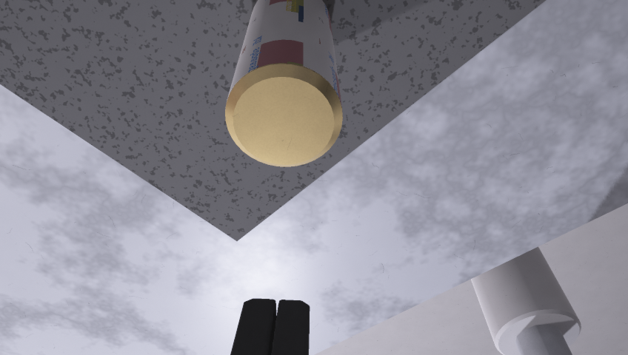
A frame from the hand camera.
1. What is the true 3D distance from the spot at pixel <601, 339> to the can seen at <286, 85>? (in inches) Just the number.
77.3
2. What is the true 3D distance from the spot at pixel <201, 240> to the spot at pixel <219, 191>? (in inches) Just the number.
2.6
3. What is the true 3D distance from the spot at pixel <266, 49> to the spot at pixel <458, 328>? (in inches) Just the number.
65.2
4. What is the true 3D distance from the spot at pixel <243, 181> to the spot at pixel <313, 174>? (in inches) Just the number.
2.4
5. Tell me the distance from the viewpoint to the can seen at <286, 85>. (in inches) Just the number.
7.8
6. Which one is farther, camera-wise: the spot at pixel <266, 49> or the spot at pixel <201, 240>?
spot at pixel <201, 240>
